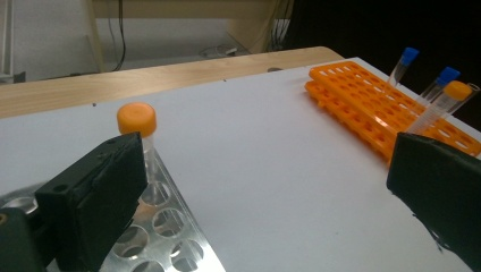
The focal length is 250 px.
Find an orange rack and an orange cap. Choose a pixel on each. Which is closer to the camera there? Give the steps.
Orange rack: at (370, 105), depth ~ 36.2 cm
Orange cap: at (135, 113), depth ~ 13.7 cm
Comparison: 13.7 < 36.2
Closer to the camera: orange cap
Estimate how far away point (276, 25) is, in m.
1.81
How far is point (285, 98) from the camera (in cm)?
41.8
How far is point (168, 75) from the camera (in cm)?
43.2
